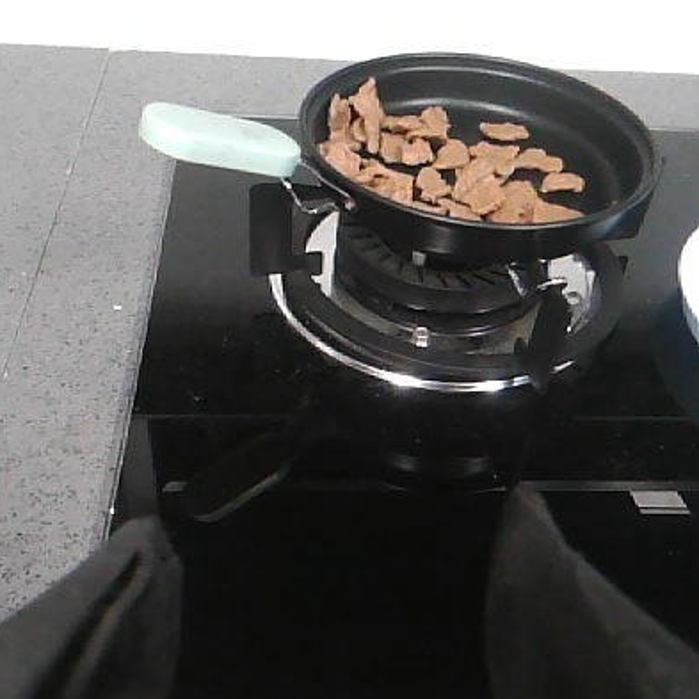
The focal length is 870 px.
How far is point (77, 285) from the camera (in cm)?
44.7
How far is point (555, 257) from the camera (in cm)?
36.6
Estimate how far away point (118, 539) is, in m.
0.107
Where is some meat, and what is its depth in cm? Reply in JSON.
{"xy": [502, 132], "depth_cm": 44.6}
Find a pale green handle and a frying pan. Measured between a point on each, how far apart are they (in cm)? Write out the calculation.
Pale green handle: pixel (191, 134), depth ≈ 32.0 cm
Frying pan: pixel (573, 120), depth ≈ 44.5 cm
Difference in the image plane ≈ 17.7 cm
Depth difference = 44.5 − 32.0 = 12.5 cm
Total distance = √(difference in the image plane² + depth difference²) = √(17.7² + 12.5²) = 21.7 cm
